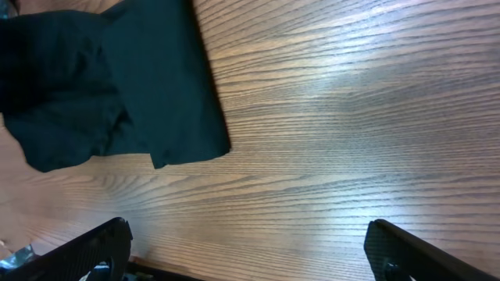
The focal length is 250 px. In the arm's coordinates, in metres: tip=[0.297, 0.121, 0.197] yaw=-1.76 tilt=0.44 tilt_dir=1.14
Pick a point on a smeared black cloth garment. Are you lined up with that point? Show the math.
Smeared black cloth garment: pixel (108, 88)
Going straight down, the gripper lands at: (328, 115)
Error right in the image: about -0.332 m
Error up in the image: about 0.012 m
Image right, in the arm's axes = (cos(yaw), sin(yaw)) = (cos(-1.76), sin(-1.76)) = (-0.188, -0.982)
Image up, in the arm's axes = (-sin(yaw), cos(yaw)) = (0.982, -0.188)
Move = error right * image right + error up * image up = -0.332 * (-0.188, -0.982) + 0.012 * (0.982, -0.188) = (0.074, 0.324) m
New position = tip + move = (0.297, 0.121) + (0.074, 0.324) = (0.371, 0.445) m
Distance to move = sqrt(0.074^2 + 0.324^2) = 0.332 m
Lined up (within 0.02 m)? 0.332 >= 0.02, so no
